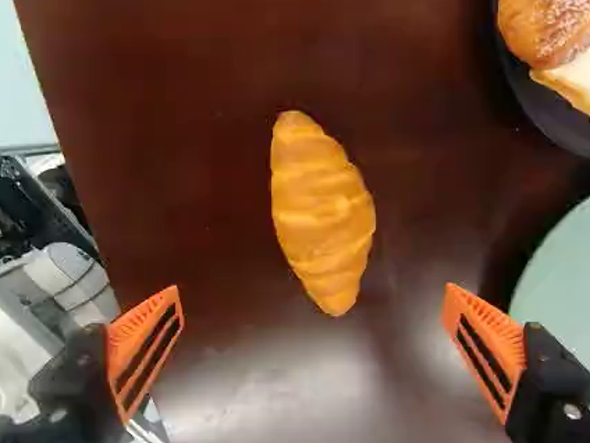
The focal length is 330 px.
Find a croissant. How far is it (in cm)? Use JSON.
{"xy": [322, 202], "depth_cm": 20.3}
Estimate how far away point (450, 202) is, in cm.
27.2
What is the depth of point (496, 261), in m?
0.30
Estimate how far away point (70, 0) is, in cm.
18.8
